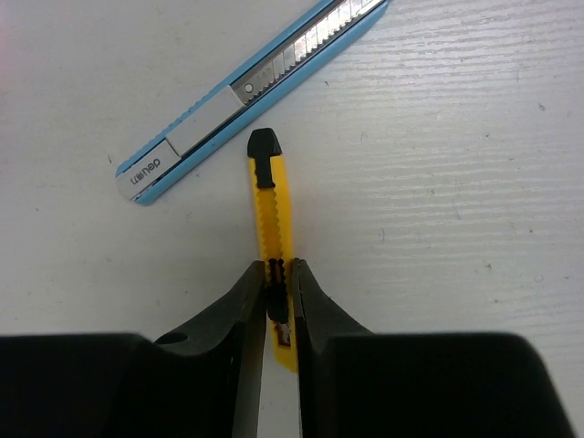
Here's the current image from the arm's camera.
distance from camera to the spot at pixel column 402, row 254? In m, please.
Somewhere near 0.148 metres.

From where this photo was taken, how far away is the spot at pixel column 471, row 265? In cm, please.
Estimated at 14.6 centimetres.

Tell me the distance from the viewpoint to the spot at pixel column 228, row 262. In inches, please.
I'd say 6.2 inches.

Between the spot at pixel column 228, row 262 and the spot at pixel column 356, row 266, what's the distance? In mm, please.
Somewhere around 55 millimetres.

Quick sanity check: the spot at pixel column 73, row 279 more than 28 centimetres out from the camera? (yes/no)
No.

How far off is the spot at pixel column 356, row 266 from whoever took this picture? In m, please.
Close to 0.151 metres.

